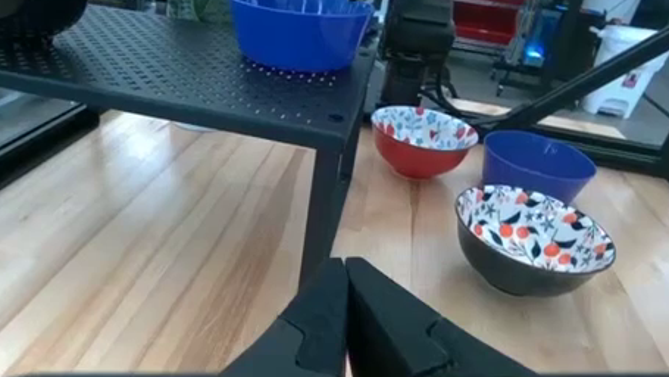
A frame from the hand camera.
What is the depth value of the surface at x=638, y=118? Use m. 3.602
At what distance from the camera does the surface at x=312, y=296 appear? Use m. 0.083
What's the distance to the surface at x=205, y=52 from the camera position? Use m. 0.387
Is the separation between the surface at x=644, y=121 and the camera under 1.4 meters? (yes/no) no
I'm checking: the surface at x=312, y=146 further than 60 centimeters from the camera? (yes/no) no
